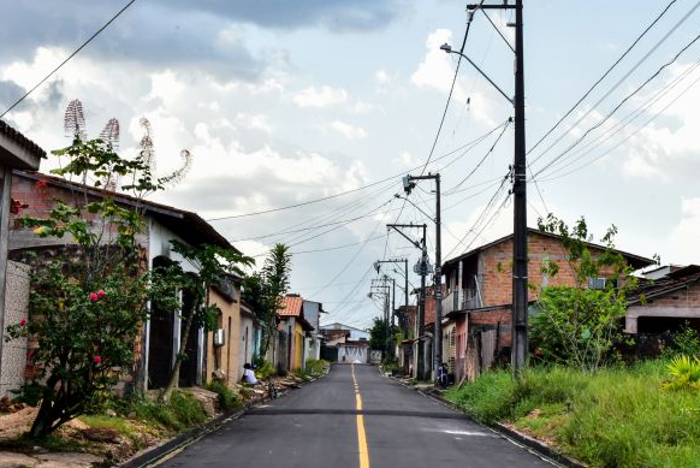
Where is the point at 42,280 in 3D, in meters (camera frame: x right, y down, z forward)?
(-4.38, 0.67, 14.85)

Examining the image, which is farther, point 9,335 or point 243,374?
point 243,374

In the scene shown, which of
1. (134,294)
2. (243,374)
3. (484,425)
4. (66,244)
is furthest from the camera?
(243,374)

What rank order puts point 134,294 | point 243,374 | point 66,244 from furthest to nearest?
point 243,374 → point 66,244 → point 134,294

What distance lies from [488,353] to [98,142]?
850 inches

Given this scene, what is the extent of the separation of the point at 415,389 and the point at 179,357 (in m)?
28.4

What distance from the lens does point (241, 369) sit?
139ft

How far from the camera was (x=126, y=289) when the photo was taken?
1552cm

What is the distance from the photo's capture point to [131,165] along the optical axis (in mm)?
18059

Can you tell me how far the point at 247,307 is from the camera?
146 feet

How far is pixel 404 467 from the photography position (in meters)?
14.3

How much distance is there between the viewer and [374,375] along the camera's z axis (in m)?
72.6

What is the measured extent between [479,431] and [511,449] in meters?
3.95

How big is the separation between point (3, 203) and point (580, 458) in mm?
9099

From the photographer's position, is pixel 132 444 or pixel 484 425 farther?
pixel 484 425

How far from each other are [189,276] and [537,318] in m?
11.6

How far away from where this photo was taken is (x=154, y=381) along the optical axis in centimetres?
2493

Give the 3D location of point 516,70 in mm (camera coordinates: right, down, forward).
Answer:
(4120, -4046, 25385)

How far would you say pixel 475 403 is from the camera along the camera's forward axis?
89.8 ft

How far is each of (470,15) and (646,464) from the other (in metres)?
14.4

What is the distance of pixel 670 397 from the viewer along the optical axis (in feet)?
51.9

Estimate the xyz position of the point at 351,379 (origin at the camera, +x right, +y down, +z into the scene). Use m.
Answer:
(0.11, 8.45, 60.01)

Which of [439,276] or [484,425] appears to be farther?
[439,276]
